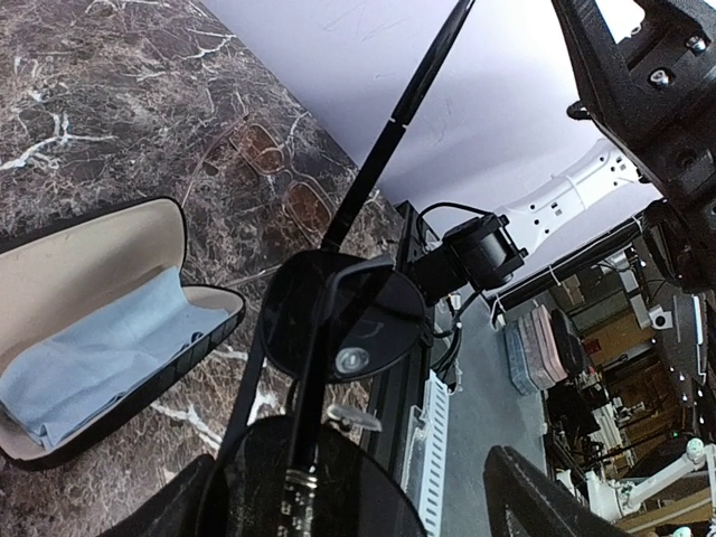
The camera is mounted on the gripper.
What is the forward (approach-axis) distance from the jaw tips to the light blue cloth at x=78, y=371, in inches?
about 1.8 inches

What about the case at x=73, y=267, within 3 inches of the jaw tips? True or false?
false

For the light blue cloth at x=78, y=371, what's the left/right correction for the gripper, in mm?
left by 124 millimetres

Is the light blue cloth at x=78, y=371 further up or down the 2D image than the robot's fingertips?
up

